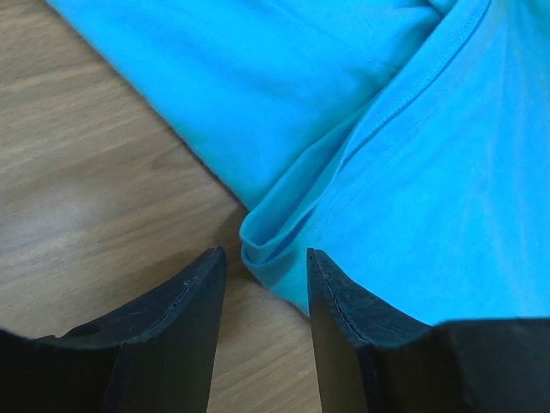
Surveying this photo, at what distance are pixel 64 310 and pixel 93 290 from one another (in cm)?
1.2

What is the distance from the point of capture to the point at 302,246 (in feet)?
0.524

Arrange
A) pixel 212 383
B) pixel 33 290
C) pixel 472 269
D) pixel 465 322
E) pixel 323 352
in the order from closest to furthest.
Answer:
1. pixel 465 322
2. pixel 323 352
3. pixel 33 290
4. pixel 212 383
5. pixel 472 269

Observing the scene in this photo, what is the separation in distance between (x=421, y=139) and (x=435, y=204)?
0.032 meters

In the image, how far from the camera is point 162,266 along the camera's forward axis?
16.0 centimetres

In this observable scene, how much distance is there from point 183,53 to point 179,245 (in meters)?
0.075

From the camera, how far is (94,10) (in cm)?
14.4

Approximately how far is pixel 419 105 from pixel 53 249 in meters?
0.158

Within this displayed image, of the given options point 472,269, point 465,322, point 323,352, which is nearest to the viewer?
point 465,322

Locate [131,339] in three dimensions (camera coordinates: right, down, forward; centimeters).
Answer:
(-2.4, 2.3, 6.6)

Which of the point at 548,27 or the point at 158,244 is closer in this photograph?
the point at 158,244

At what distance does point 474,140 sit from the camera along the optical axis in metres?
0.191

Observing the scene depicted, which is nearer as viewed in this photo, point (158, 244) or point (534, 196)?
point (158, 244)

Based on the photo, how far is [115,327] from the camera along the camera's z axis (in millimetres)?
75

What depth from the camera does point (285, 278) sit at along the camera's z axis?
6.36 inches

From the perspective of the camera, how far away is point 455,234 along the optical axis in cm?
18.7

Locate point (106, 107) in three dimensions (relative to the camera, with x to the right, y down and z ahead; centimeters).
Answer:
(-6.5, -3.8, 15.1)

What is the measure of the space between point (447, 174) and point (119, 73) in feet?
0.496

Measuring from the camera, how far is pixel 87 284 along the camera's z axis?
151 mm

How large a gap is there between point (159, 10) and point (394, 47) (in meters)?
0.096

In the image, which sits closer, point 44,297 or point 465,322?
point 465,322

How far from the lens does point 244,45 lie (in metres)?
0.155

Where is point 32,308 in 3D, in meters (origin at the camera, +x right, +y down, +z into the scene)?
(-0.090, 0.038, 0.145)
